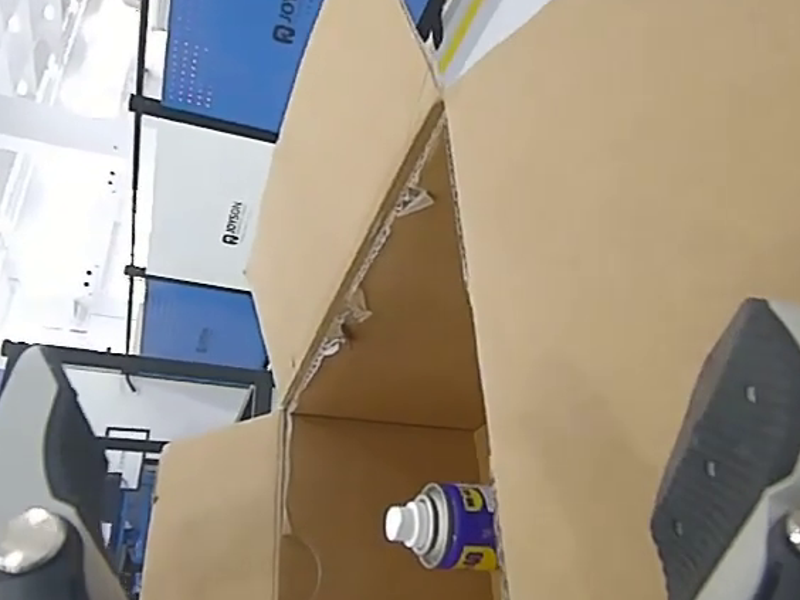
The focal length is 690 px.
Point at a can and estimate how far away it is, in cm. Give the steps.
Location: (441, 521)
Edges: (441, 484), (441, 570)
Apparent span = 570 − 484 = 86 px
Physical span ≈ 4.1 cm
Depth = focal length × physical span ÷ apparent span = 690 × 4.1 ÷ 86 = 32.9 cm
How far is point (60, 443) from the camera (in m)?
0.095
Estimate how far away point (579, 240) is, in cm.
18.1
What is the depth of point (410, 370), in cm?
44.3
